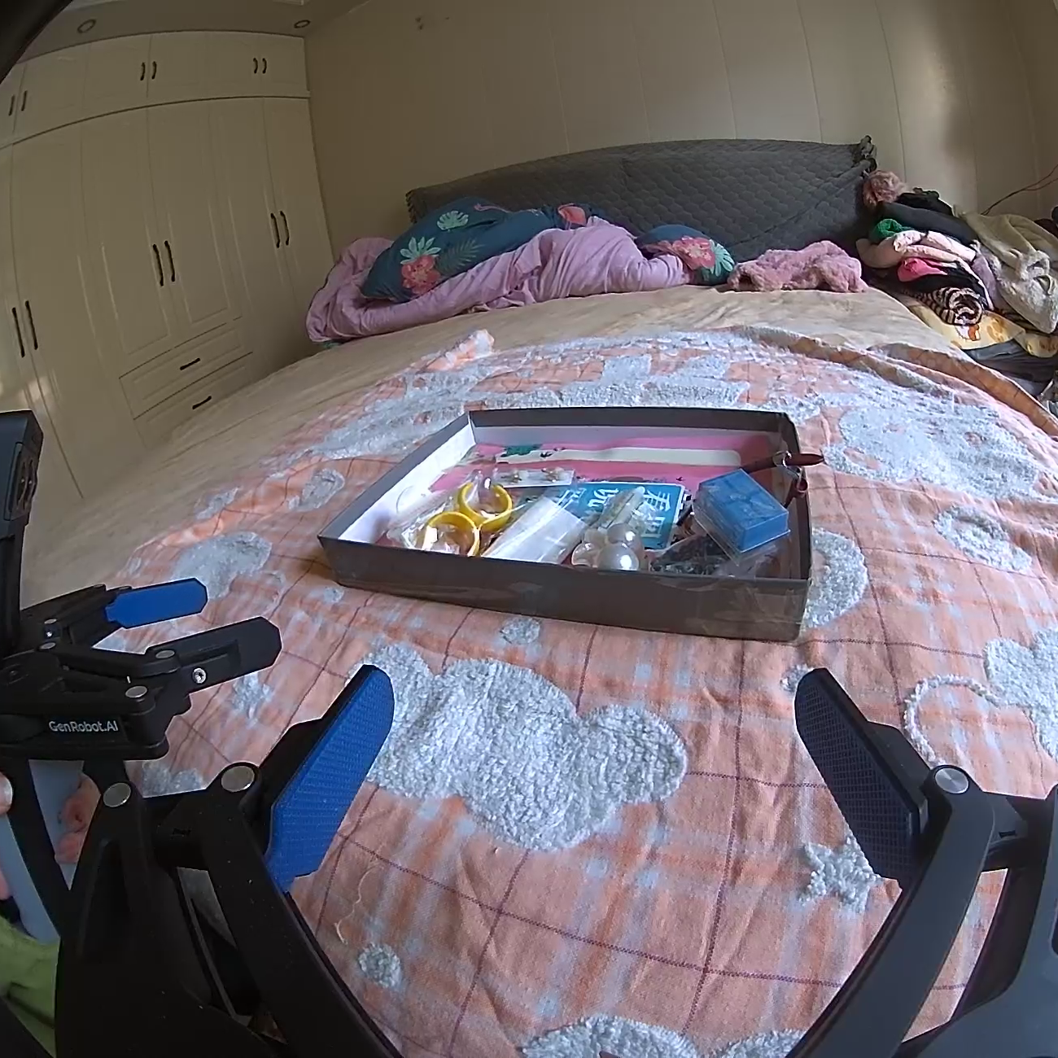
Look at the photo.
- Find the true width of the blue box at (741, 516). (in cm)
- 4.4 cm
